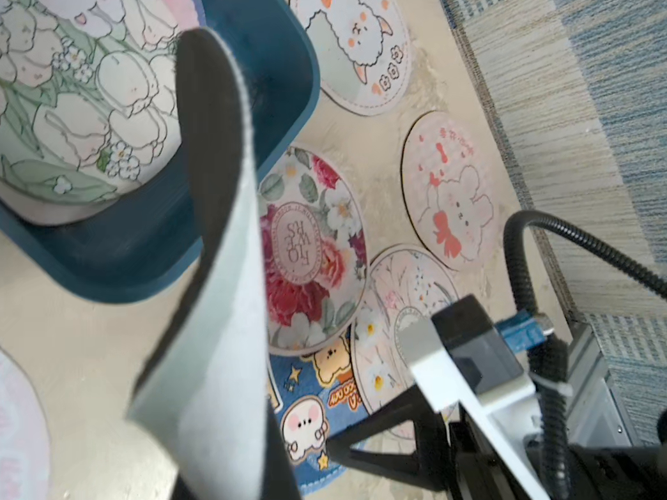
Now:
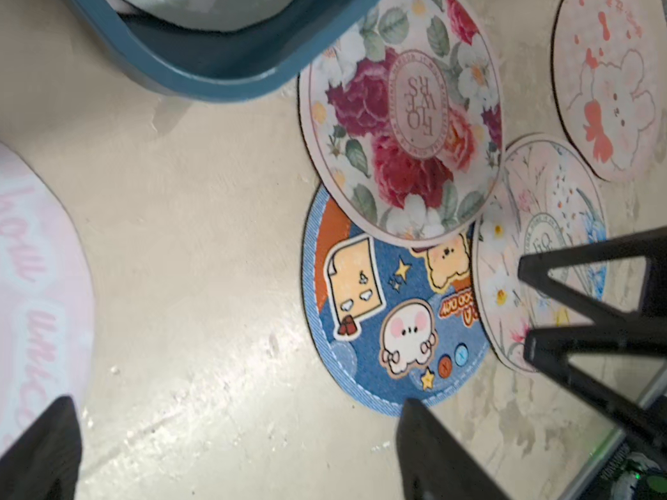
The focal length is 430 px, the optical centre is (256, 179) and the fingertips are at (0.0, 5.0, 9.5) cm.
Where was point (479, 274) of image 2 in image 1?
[358, 367]
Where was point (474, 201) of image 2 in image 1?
[348, 309]
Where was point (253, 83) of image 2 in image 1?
[161, 280]
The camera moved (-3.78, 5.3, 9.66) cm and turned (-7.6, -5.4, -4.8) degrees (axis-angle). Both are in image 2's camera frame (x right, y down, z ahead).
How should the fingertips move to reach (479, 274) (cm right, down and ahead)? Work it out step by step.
Match in image 1: (358, 367)
Lens distortion: small
With the camera's turn undone = (358, 367) rotated by (7.6, 5.4, 4.8) degrees = (382, 315)
Shift in x = 382 - 479 = -97 px
Pixels from centre = 382 - 256 = 126 px
Depth = (focal length * move right - pixels from centre * move ahead) / shift = (430 * (-3.78) - 126 * 9.66) / (-97) = (-1625.4 - 1217.16) / (-97) = -2842.56 / (-97) = 29.3 cm
Right of the camera: about 15.2 cm
Down from the camera: about 6.1 cm
Offset = (right, down, depth) - fingertips = (15.2, 6.1, 29.3) - (0.0, 5.0, 9.5) = (15.2, 1.1, 19.8) cm
If I closed now, would that point be between the fingertips? no
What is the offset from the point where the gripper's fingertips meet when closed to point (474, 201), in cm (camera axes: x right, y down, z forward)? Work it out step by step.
Match in image 1: (348, 309)
Lens distortion: small
With the camera's turn undone = (348, 309) rotated by (7.6, 5.4, 4.8) degrees = (379, 260)
Shift in x = 379 - 474 = -95 px
Pixels from centre = 379 - 256 = 123 px
Depth = (focal length * move right - pixels from centre * move ahead) / shift = (430 * (-3.78) - 123 * 9.66) / (-95) = (-1625.4 - 1188.18) / (-95) = -2813.58 / (-95) = 29.6 cm
Right of the camera = (x - centre x) * depth / focal length = (474 - 256) * 29.6 / 430 = 15.0 cm
Down from the camera = (y - centre y) * depth / focal length = (201 - 179) * 29.6 / 430 = 1.5 cm
Offset = (right, down, depth) - fingertips = (15.0, 1.5, 29.6) - (0.0, 5.0, 9.5) = (15.0, -3.5, 20.1) cm
If I closed now, would that point be between the fingertips? no
